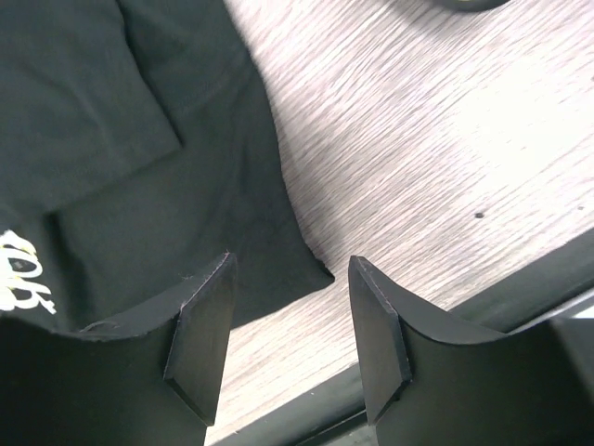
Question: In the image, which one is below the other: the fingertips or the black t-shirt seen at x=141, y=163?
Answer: the fingertips

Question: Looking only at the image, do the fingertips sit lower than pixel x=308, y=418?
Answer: no

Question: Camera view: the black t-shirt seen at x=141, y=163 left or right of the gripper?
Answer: left

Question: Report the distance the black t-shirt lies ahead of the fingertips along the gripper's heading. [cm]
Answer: roughly 8.7 cm

